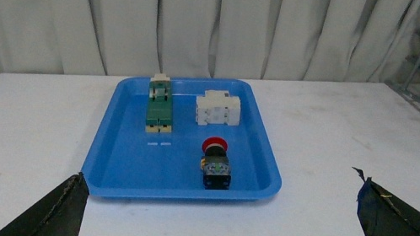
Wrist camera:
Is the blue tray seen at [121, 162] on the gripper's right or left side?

The blue tray seen at [121, 162]? left.

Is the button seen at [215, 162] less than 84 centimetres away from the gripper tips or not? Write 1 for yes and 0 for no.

1

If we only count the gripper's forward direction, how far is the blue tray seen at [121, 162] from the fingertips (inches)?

That'd be 12.8 inches.

